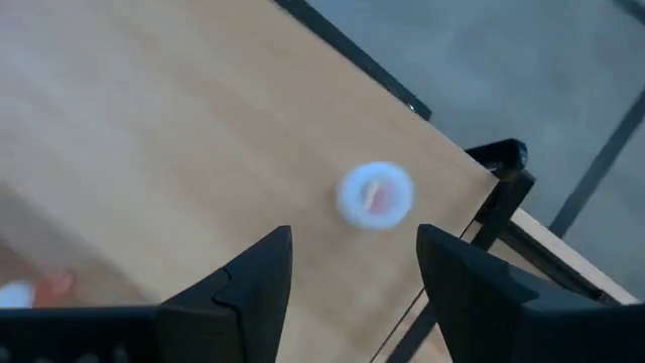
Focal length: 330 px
How much reach is still needed along the approach axis to get level with the white cap at 377,186?
=> 10.6 centimeters.
Is it a move to the right to line the TCP up with the white cap at 377,186? Return a boolean.
=> True
